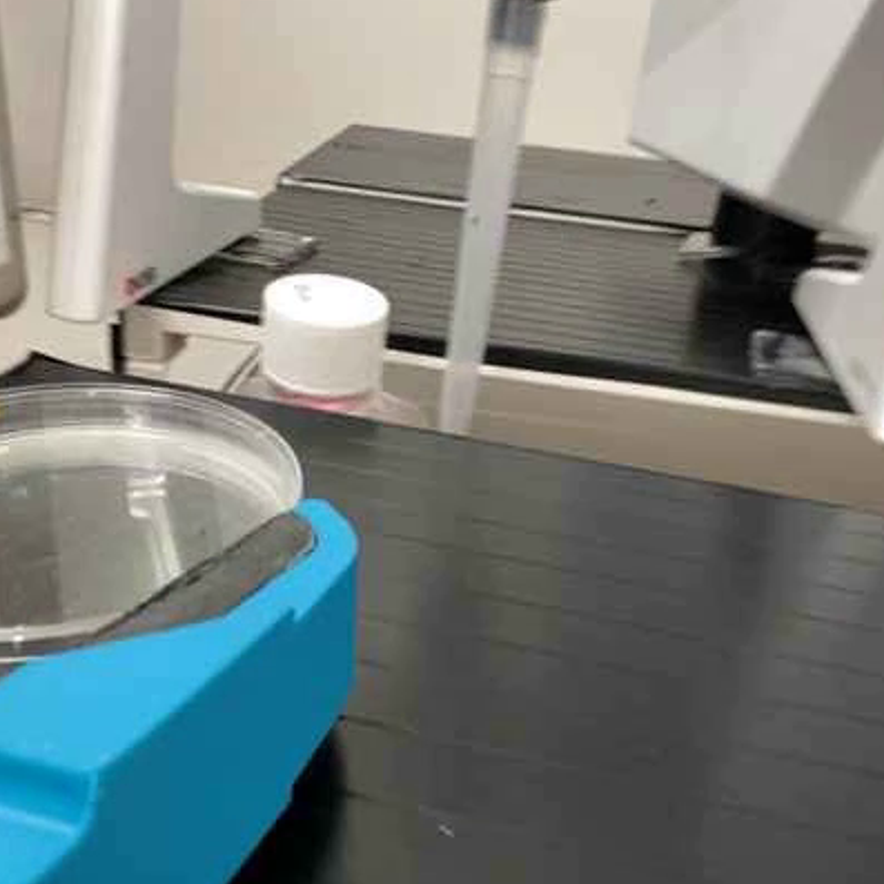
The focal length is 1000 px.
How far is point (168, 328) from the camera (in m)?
0.381
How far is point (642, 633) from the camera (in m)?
0.221
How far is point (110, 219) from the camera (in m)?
0.336
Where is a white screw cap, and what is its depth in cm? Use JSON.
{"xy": [323, 335], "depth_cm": 30.3}
